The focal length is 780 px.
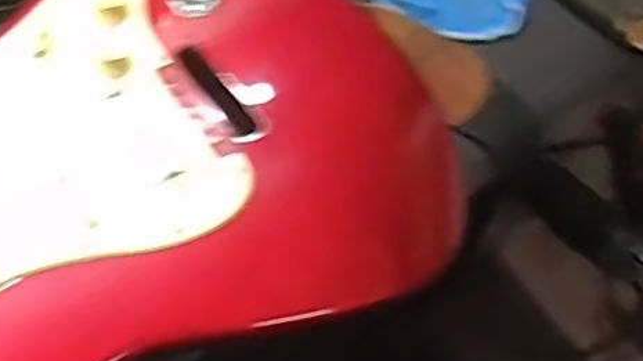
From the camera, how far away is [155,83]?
0.47 metres

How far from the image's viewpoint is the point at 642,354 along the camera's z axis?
93.9 cm

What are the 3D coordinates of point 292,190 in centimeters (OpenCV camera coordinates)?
(-1.9, 0.5, 47.2)

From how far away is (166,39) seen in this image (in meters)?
0.50

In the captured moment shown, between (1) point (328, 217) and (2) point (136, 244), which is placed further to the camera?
(1) point (328, 217)

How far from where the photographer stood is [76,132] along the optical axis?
0.44 metres

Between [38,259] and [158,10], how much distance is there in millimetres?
198

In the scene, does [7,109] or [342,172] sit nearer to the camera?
[7,109]

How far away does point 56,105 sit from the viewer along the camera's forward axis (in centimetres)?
44.9

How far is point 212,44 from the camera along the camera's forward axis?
506 mm

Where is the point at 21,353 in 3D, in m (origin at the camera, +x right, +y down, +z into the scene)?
(-0.152, 0.088, 0.376)

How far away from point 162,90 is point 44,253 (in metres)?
0.13

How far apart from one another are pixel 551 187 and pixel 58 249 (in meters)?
0.72

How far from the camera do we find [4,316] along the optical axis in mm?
379

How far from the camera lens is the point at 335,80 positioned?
0.50 m

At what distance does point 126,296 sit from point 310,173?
139 millimetres

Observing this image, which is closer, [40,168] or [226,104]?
[40,168]

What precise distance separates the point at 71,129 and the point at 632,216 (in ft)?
2.45

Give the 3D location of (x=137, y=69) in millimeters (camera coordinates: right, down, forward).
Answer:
(-116, -70, 475)

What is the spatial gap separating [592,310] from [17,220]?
0.73 meters

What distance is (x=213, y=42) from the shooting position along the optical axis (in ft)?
1.66
